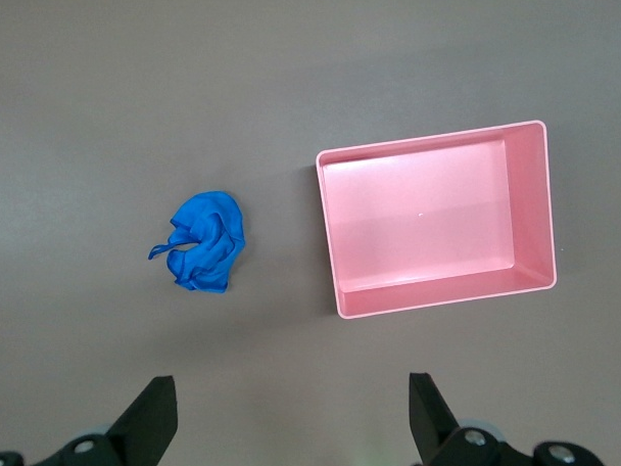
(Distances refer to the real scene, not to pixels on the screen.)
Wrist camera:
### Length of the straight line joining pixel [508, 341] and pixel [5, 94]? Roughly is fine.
93 cm

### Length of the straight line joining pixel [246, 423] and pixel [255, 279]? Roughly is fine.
27 cm

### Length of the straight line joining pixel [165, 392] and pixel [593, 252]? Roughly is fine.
75 cm

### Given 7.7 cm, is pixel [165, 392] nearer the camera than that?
nope

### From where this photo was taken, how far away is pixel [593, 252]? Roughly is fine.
66 cm

